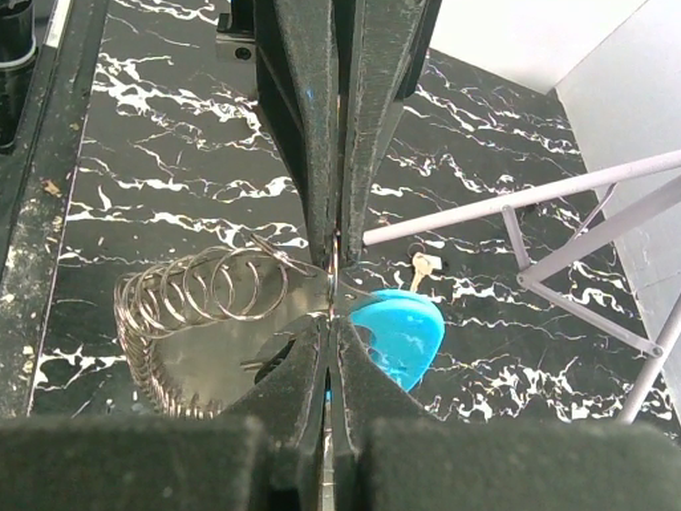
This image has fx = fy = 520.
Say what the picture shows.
The picture shows a gripper's dark jaws at a metal piece with coiled wire, above a black marble-patterned surface with a blue object and a key on it.

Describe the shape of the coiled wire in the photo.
A curved spiral of loops

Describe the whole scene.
A dark gripper reaches down over a black surface with white marble-like veins, its jaws close to a shiny metal piece edged with coiled wire. A bright blue object and a small key lie nearby. Pale metal tubes stand on the right in front of a white wall, and a worn dark ledge runs along the left.

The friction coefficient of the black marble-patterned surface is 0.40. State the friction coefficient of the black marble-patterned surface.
0.40

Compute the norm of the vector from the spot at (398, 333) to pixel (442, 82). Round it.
The segment joining the spot at (398, 333) and pixel (442, 82) has a length of 64 centimeters.

